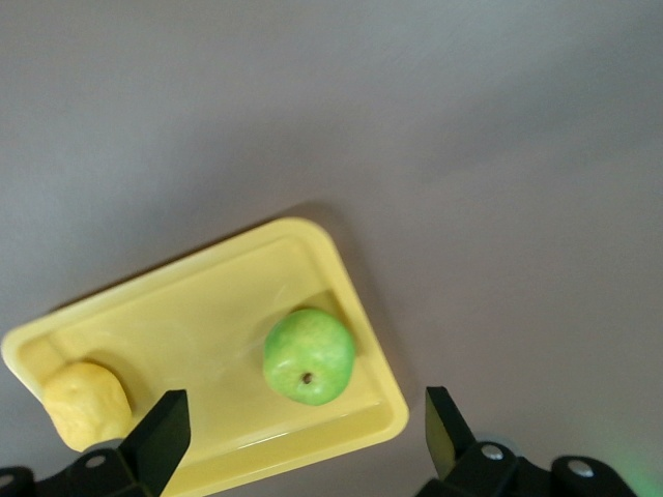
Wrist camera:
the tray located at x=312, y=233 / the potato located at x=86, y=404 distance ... 26.4 cm
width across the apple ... 8.0 cm
